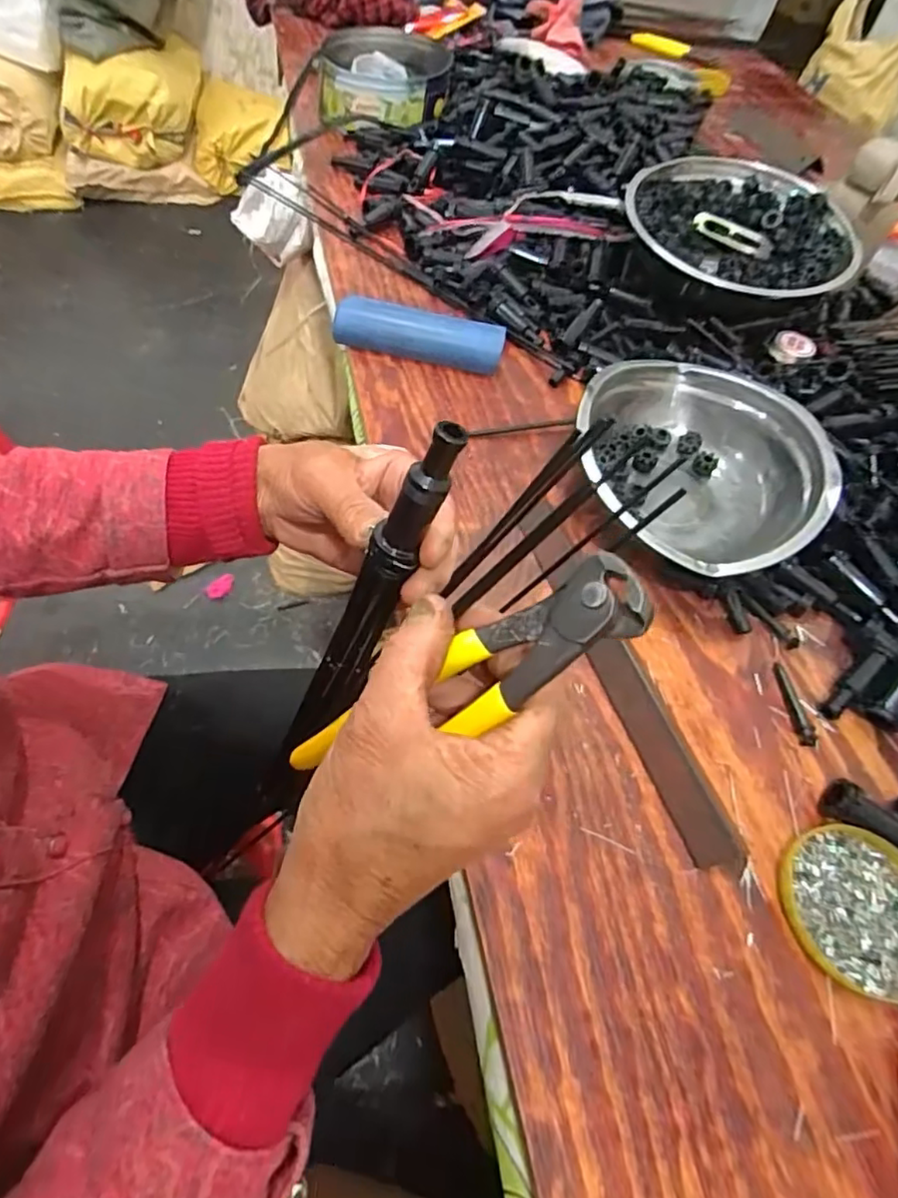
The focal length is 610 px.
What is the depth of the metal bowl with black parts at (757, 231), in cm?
62.8
